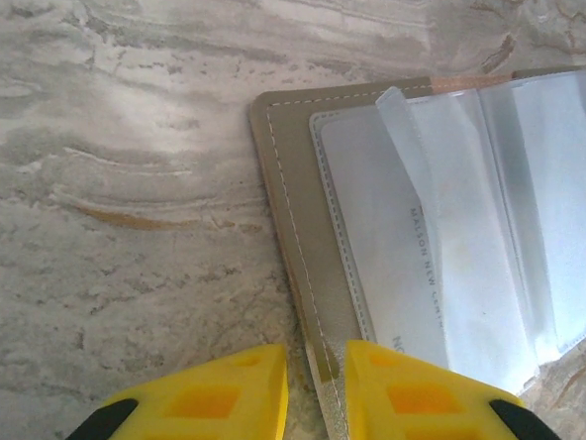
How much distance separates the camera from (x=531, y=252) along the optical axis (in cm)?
13.1

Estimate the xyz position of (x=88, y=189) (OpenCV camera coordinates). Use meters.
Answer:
(-0.041, -0.006, 0.078)

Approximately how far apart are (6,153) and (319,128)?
0.218ft

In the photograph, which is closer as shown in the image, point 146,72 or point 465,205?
point 146,72

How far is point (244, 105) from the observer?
93 mm

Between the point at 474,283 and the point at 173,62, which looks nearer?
the point at 173,62

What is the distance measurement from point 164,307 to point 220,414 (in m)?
0.025

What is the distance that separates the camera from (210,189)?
8.9cm

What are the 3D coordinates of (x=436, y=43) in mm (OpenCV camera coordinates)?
(47, -58, 124)

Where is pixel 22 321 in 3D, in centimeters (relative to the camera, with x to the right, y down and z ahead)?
(-5.0, 1.9, 7.2)

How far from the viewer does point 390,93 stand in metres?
0.112

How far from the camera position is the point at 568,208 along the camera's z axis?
14.5 centimetres

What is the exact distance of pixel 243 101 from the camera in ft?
0.306

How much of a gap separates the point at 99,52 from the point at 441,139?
0.305 feet

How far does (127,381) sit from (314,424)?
47 millimetres

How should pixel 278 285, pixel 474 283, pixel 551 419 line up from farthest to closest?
pixel 551 419, pixel 474 283, pixel 278 285

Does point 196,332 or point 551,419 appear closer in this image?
point 196,332

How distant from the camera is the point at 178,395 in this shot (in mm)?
68

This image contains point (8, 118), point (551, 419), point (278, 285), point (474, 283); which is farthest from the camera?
point (551, 419)

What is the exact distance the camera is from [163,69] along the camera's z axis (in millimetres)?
85

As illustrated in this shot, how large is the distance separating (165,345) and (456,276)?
0.081 metres

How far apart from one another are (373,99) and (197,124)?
51 millimetres

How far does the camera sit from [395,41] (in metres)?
0.116
